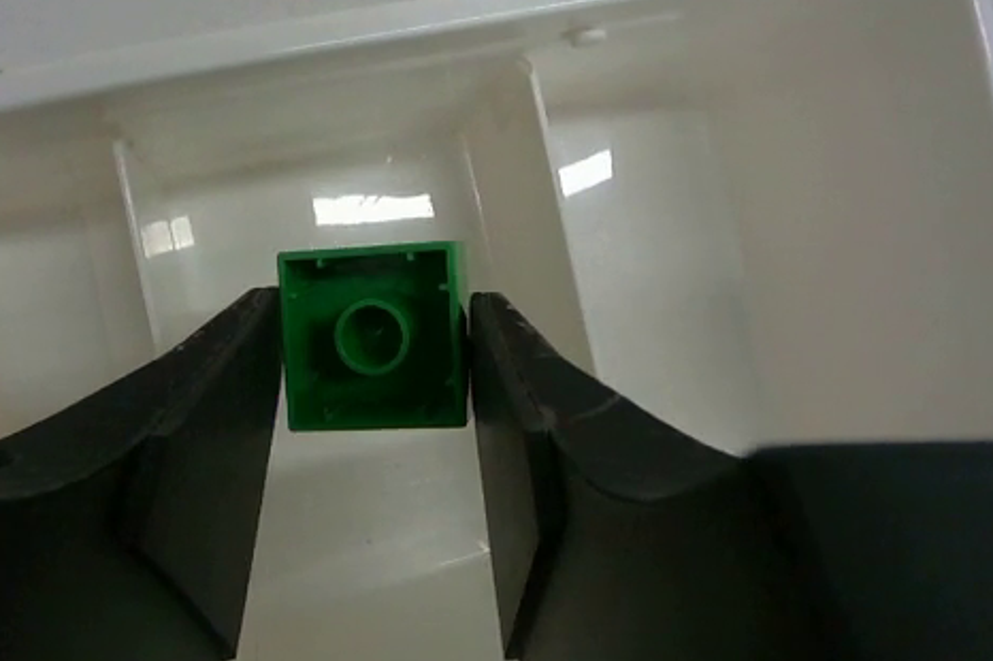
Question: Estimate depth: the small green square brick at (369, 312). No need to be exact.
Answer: 14 cm.

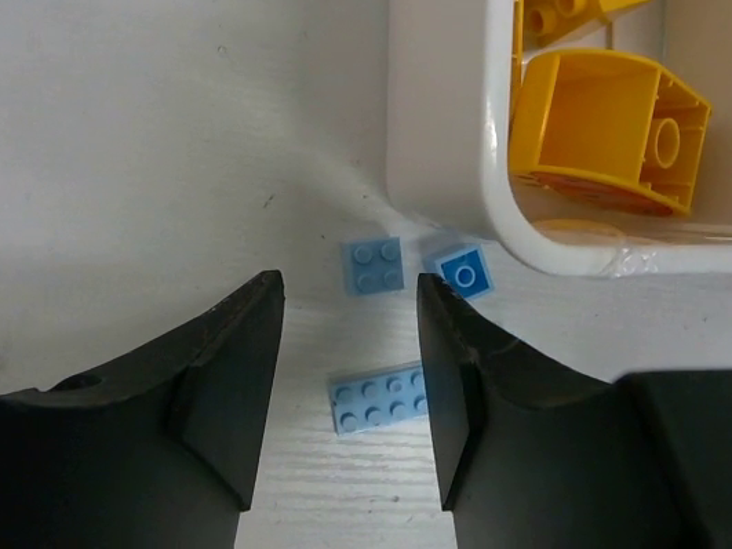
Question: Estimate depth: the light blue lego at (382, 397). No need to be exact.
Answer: 17 cm.

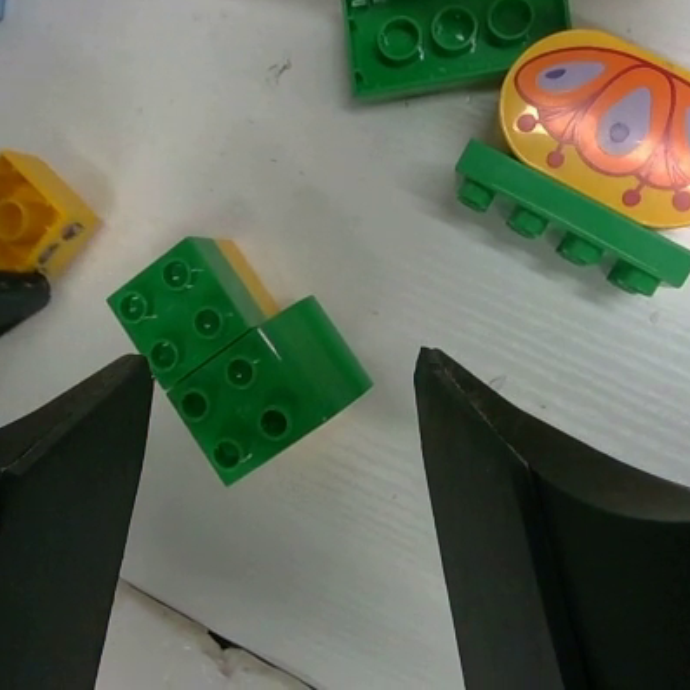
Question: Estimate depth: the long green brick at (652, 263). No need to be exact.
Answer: 17 cm.

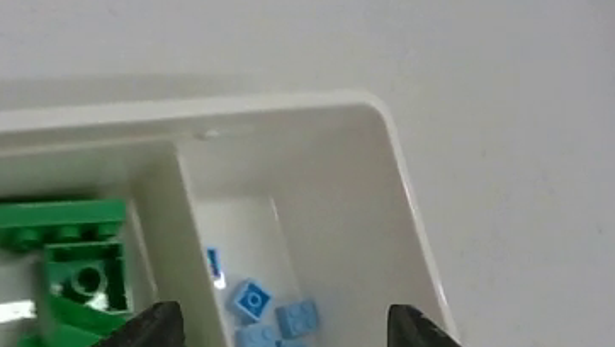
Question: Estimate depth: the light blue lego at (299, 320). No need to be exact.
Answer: 34 cm.

